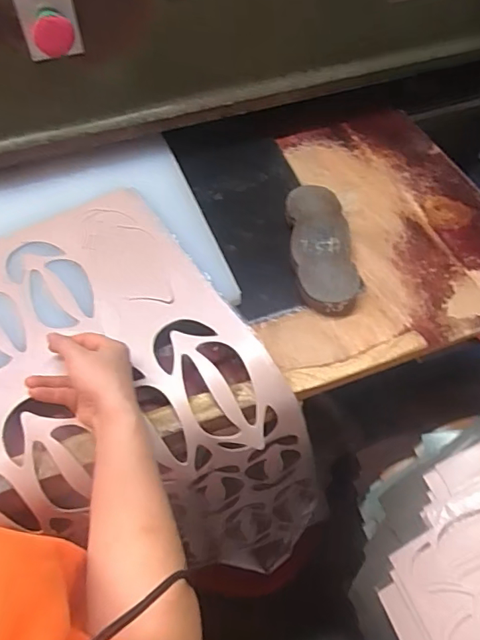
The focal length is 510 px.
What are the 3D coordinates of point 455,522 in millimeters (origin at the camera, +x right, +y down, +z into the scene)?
(239, 224, 562)

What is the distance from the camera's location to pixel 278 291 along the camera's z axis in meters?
0.642

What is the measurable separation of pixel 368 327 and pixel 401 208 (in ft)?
0.724

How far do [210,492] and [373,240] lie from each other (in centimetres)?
39.5

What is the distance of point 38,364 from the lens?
0.536 meters

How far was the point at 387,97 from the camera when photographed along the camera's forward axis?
3.139ft

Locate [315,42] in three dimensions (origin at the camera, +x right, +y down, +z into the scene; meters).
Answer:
(0.105, -0.386, 0.706)

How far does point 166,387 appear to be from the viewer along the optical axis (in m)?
0.527

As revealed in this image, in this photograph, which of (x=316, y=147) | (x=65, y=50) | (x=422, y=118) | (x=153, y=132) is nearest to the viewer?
(x=65, y=50)

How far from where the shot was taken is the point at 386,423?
0.862m

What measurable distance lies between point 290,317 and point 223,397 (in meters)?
0.145

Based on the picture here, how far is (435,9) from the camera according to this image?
747mm

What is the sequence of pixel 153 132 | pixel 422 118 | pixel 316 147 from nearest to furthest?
1. pixel 153 132
2. pixel 316 147
3. pixel 422 118

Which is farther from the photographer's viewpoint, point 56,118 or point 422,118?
point 422,118

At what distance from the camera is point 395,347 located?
58.8cm

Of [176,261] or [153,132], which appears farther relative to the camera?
[153,132]

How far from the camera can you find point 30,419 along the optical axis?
49.4 centimetres

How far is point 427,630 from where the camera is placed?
0.538 metres

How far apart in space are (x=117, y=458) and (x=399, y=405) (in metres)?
0.570

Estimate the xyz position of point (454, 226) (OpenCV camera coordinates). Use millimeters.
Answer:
(299, -130, 709)

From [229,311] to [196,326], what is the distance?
4.2cm

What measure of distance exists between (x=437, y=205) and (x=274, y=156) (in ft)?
0.821
